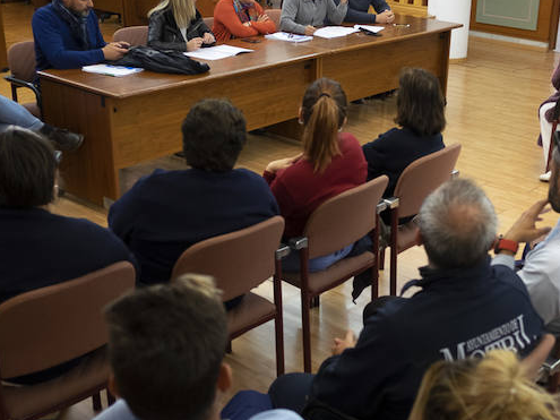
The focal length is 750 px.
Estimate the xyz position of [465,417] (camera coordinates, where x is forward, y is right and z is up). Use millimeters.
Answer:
(1138, 289, -324)

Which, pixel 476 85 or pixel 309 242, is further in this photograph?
pixel 476 85

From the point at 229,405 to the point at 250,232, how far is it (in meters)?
0.65

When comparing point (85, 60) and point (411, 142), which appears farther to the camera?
point (85, 60)

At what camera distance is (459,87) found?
296 inches

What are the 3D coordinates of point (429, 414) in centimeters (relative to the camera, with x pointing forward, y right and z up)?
(120, 24, -34)

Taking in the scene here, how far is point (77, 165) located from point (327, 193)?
2.27m

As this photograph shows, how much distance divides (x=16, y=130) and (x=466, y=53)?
727cm

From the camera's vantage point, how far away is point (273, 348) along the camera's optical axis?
11.0 feet

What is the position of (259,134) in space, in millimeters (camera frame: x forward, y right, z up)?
(6114, -157, 613)

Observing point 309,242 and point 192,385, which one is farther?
point 309,242

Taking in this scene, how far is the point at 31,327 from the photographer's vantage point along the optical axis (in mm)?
2116

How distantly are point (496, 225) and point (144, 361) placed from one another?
98 cm

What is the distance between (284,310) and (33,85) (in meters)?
2.32

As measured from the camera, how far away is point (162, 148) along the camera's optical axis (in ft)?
15.7

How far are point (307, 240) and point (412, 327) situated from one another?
1109 mm

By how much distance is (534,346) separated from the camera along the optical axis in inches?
74.7

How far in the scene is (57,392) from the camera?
2302 millimetres

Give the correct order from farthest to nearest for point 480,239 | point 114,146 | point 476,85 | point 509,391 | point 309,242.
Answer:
point 476,85
point 114,146
point 309,242
point 480,239
point 509,391

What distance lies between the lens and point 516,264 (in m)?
2.67

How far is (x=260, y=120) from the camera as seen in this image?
5.34 m

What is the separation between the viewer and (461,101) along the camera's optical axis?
703 cm

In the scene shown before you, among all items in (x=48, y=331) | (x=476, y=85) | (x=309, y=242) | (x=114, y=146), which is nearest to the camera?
(x=48, y=331)
